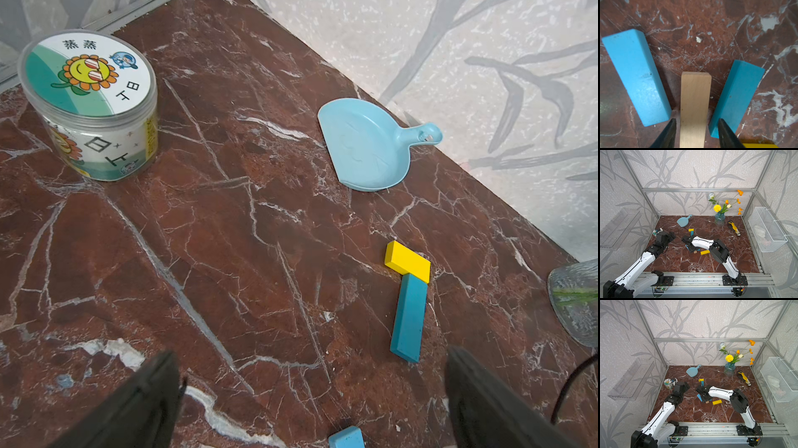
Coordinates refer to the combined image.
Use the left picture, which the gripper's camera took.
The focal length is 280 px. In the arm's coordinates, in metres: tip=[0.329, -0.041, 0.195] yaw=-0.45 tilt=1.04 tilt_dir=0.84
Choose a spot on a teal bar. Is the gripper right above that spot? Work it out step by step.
Teal bar: at (409, 317)
Spot straight below the gripper: (217, 369)
Offset right in the image ≈ 0.208 m
Offset up in the image ≈ 0.048 m
Image right, in the arm's axes = (cos(yaw), sin(yaw)) = (cos(-0.45), sin(-0.45)) = (0.900, -0.435)
Image up, in the arm's axes = (-sin(yaw), cos(yaw)) = (0.435, 0.900)
Move = offset right × image right + offset up × image up = 0.208 × (0.900, -0.435) + 0.048 × (0.435, 0.900) = (0.208, -0.047) m
New position = tip + move = (0.329, -0.041) + (0.208, -0.047) = (0.537, -0.088) m
Length of the move = √(0.208² + (-0.047)²) = 0.213 m
Lined up (within 0.02 m)? 0.213 ≥ 0.02, so no
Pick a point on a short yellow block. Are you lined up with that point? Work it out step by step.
Short yellow block: at (407, 261)
Spot straight below the gripper: (217, 369)
Offset right in the image ≈ 0.217 m
Offset up in the image ≈ 0.112 m
Image right, in the arm's axes = (cos(yaw), sin(yaw)) = (cos(-0.45), sin(-0.45)) = (0.900, -0.435)
Image up, in the arm's axes = (-sin(yaw), cos(yaw)) = (0.435, 0.900)
Move = offset right × image right + offset up × image up = 0.217 × (0.900, -0.435) + 0.112 × (0.435, 0.900) = (0.244, 0.006) m
New position = tip + move = (0.329, -0.041) + (0.244, 0.006) = (0.573, -0.035) m
Length of the move = √(0.244² + 0.006²) = 0.244 m
Lined up (within 0.02 m)? 0.244 ≥ 0.02, so no
